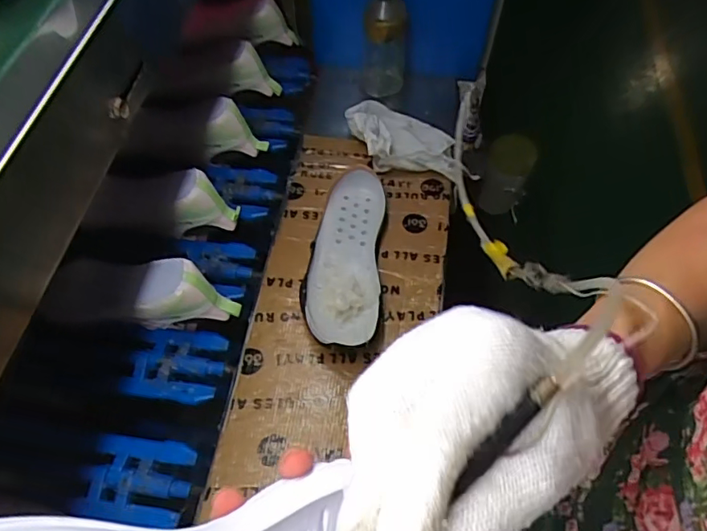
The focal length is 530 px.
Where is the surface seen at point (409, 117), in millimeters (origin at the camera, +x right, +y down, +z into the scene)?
(85, -226, 815)

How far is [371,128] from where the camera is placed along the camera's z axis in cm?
75.8

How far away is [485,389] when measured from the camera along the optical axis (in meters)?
0.196

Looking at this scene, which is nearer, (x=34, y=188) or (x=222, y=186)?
(x=34, y=188)

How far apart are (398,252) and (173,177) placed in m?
0.322

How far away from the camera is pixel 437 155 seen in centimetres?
76.3

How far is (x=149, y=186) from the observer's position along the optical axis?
0.732 m

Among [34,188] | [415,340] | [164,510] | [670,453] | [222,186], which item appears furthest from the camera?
[222,186]

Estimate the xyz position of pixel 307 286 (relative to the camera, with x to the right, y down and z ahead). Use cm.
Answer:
(-5.6, 2.5, 65.0)

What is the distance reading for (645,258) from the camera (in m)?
0.323

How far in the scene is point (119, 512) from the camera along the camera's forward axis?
0.565m

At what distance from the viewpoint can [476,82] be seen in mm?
870

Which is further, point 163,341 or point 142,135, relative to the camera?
point 142,135

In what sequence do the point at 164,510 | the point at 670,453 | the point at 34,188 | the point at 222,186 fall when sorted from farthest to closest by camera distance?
the point at 222,186 > the point at 34,188 > the point at 164,510 > the point at 670,453

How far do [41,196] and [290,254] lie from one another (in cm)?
30.7

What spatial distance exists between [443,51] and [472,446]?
852 millimetres

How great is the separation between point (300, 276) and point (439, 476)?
1.676 ft

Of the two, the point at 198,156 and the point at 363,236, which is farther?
the point at 198,156

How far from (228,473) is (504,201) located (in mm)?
610

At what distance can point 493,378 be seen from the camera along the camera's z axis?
0.197 m

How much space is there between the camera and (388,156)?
744 millimetres

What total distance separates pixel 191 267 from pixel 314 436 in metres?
0.235

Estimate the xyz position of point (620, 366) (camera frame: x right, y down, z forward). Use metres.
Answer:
(0.126, 0.048, 0.253)
